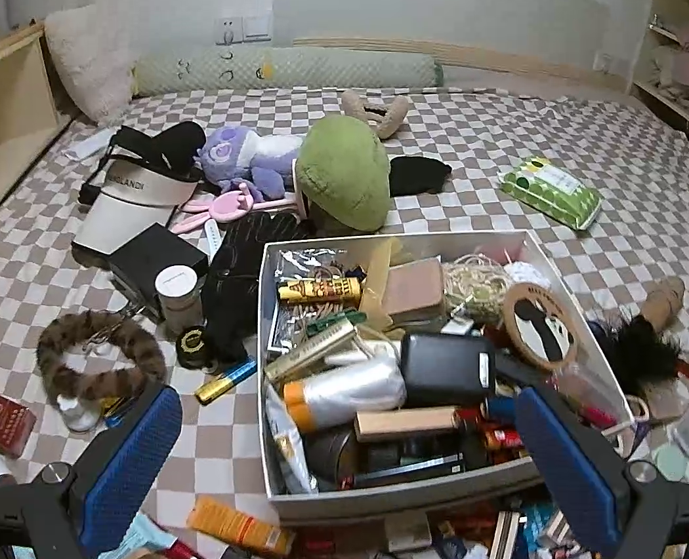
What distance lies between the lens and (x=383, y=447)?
0.907 feet

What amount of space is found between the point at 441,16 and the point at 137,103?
94.0 cm

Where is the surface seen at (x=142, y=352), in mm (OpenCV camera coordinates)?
(-225, 82, 406)

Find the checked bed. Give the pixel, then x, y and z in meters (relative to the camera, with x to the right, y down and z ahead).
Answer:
[645, 190], at (0.714, -0.208, 0.745)

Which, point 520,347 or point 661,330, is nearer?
point 520,347

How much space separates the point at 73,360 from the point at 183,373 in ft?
0.482

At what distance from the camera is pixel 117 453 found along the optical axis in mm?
77

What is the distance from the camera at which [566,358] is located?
0.328m

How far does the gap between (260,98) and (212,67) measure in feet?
0.620

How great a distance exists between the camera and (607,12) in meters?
0.996

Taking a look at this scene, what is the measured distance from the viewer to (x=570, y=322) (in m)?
0.360

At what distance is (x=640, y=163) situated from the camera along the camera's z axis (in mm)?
836

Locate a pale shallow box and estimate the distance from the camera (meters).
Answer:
(402, 498), 0.260 meters

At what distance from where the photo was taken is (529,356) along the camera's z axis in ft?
1.032

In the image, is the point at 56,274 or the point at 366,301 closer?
the point at 366,301

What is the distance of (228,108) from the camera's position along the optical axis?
90.8 centimetres

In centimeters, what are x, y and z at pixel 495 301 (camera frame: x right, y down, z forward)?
(14.4, 2.1, 36.7)

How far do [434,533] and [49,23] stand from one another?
1.157 meters

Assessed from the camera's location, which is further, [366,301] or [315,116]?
[315,116]
